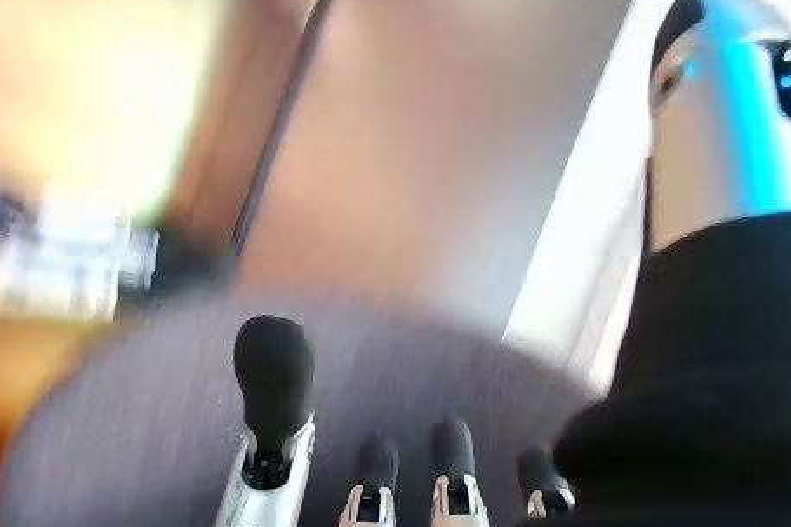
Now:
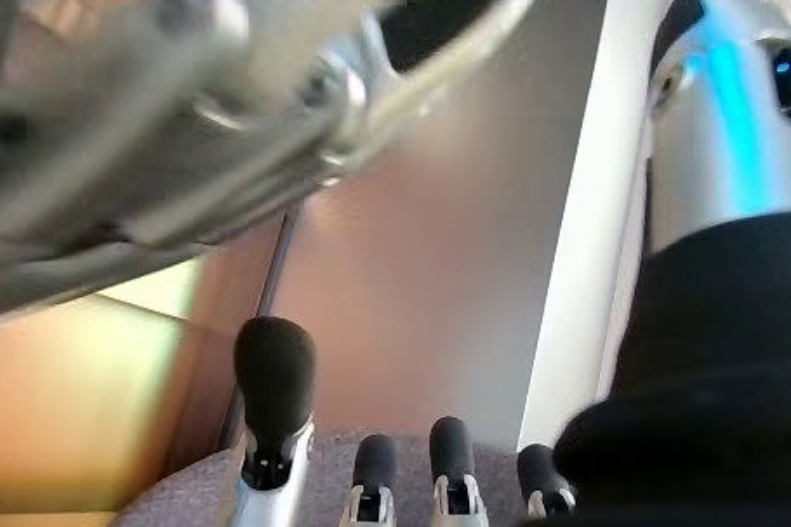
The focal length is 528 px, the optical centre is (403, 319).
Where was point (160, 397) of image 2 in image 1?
[158, 216]
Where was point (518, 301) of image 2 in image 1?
[541, 166]
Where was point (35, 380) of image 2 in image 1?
[27, 175]
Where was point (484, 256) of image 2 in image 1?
[514, 110]
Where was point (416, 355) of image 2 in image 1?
[423, 211]
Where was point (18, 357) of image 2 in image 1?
[8, 148]
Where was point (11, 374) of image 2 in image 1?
[1, 165]
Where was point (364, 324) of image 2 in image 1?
[374, 170]
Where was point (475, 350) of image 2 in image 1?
[485, 213]
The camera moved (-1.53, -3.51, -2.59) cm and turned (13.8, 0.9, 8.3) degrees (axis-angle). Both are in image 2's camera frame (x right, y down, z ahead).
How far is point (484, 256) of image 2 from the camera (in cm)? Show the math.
In image 1: (514, 110)
Lens distortion: small
Corrected for the turn = (514, 110) rotated by (-13.8, -0.9, -8.3) degrees = (478, 235)
Shift in y = 235 - 256 = -21 px
Pixels from centre = 235 - 319 = -84 px
Depth = (focal length · move down - pixels from centre · move ahead) / shift = (528 · (-3.51) - (-84) · (-2.59)) / (-21) = (-1853.28 - 217.56) / (-21) = -2070.84 / (-21) = 98.6 cm
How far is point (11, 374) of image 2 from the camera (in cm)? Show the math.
In image 1: (1, 165)
Lens distortion: small
Corrected for the turn = (1, 165) rotated by (-13.8, -0.9, -8.3) degrees = (-10, 353)
Shift in x = -10 - 11 = -21 px
Pixels from centre = -10 - 403 = -413 px
Depth = (focal length · move right - pixels from centre · move ahead) / shift = (528 · (-1.53) - (-413) · (-2.59)) / (-21) = (-807.84 - 1069.67) / (-21) = -1877.51 / (-21) = 89.4 cm
